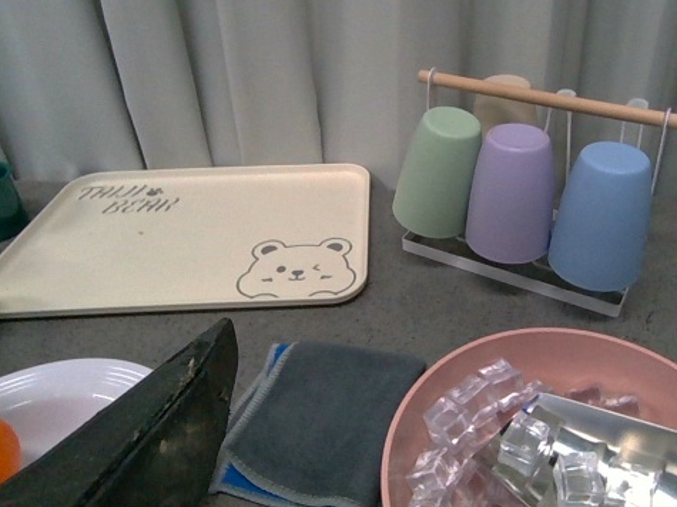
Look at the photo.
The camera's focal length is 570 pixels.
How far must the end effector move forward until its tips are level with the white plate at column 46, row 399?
Looks like 20.8 cm.

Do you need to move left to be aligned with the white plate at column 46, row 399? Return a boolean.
true

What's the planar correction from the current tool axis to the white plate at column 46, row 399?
Shift 27.6 cm to the left and 25.8 cm down.

